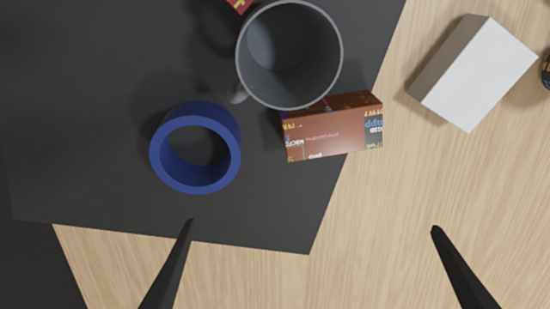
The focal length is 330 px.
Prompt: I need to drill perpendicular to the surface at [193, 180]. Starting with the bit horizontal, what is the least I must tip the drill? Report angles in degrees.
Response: 0

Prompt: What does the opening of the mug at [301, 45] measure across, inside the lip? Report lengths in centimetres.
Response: 8.1

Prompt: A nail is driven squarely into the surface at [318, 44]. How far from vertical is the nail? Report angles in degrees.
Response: 83

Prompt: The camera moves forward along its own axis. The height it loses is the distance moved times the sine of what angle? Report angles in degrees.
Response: 62

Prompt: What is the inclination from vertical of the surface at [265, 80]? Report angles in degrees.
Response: 6

